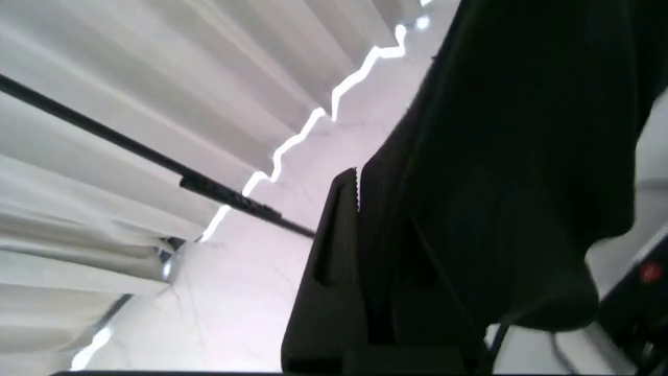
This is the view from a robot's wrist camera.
Depth ordering question: point column 312, row 180 in front of point column 607, row 272 relative to the camera? Answer: no
Which sits closer to the camera, point column 46, row 260 or point column 67, row 322, in this frame? Answer: Point column 46, row 260.
In three-dimensional space, how far apart are point column 312, row 180 and point column 261, row 253? Answer: Roughly 0.40 m in a straight line.
Distance from camera to point column 351, row 56: does it exceed 0.8 m? Answer: yes
How much distance lies between point column 46, row 260 and point column 607, row 272, point to point? Answer: roughly 1.86 m
